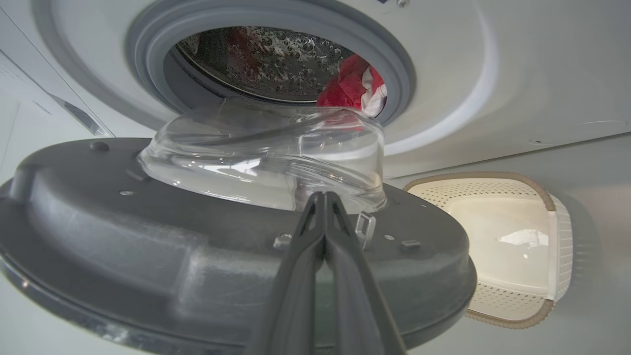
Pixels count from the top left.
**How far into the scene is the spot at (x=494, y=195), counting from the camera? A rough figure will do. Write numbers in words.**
forty-one centimetres

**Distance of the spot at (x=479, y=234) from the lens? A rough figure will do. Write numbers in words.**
forty-eight centimetres

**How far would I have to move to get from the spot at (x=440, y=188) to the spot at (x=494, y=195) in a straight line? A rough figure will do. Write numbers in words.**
nine centimetres

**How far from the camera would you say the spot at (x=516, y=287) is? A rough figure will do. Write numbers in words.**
forty-one centimetres

